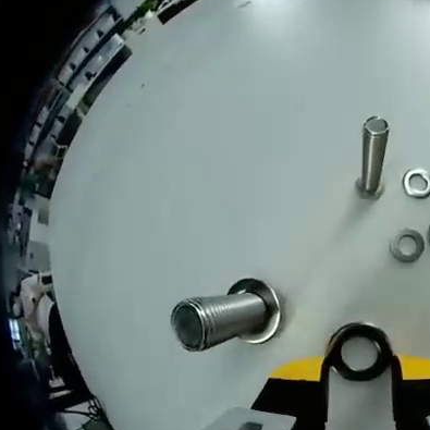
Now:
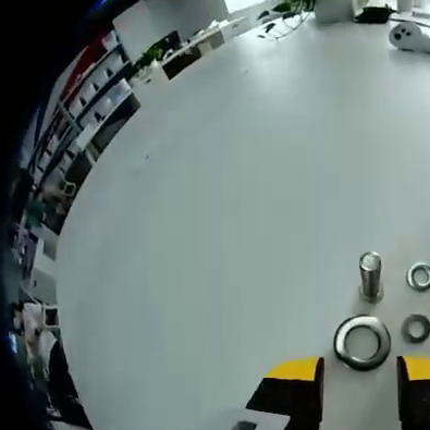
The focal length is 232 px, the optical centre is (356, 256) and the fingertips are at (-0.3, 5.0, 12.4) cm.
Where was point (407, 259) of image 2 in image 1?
[405, 165]
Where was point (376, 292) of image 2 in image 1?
[376, 185]
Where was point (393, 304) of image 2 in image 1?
[388, 212]
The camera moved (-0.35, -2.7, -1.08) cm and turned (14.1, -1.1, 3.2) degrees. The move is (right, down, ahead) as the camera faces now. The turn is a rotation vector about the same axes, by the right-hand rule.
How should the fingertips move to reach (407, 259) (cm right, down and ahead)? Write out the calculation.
In image 1: (405, 165)
Lens distortion: too large to triangulate
Depth ≈ 16.1 cm
Right of the camera = (x - centre x) · depth / focal length = (407 - 356) · 16.1 / 232 = 3.5 cm
Down from the camera = (y - centre y) · depth / focal length = (259 - 256) · 16.1 / 232 = 0.2 cm
Offset = (right, down, depth) - fingertips = (3.5, 0.2, 16.1) - (-0.3, 5.0, 12.4) = (3.8, -4.8, 3.7) cm
Between the fingers? no
